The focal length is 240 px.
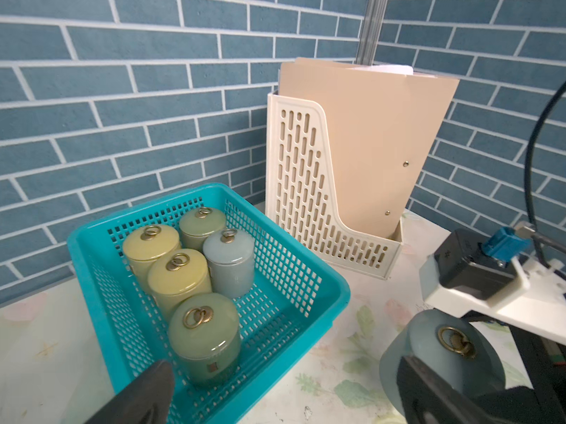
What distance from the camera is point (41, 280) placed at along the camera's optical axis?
421mm

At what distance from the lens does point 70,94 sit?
34.3 centimetres

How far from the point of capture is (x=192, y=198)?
1.524 feet

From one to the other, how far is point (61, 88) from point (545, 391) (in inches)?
22.26

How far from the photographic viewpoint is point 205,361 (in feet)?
0.828

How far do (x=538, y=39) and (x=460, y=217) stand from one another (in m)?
0.348

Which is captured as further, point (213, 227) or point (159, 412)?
point (213, 227)

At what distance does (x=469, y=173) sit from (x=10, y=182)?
0.866 meters

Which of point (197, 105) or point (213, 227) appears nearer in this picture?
point (213, 227)

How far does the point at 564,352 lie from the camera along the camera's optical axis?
0.467ft

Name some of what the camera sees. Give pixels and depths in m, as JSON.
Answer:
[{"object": "cream perforated file holder", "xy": [306, 190], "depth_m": 0.419}, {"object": "grey-blue tea canister", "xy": [426, 341], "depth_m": 0.211}]

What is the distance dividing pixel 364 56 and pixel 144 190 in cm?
62.8

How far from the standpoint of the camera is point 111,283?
36.0cm

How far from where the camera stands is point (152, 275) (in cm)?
32.2

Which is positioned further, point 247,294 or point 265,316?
point 247,294

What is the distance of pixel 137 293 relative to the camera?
1.323 ft

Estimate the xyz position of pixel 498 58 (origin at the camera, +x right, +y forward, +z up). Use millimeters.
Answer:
(430, 484, 285)

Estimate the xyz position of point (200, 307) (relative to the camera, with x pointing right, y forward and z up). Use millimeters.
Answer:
(-98, 277, -107)
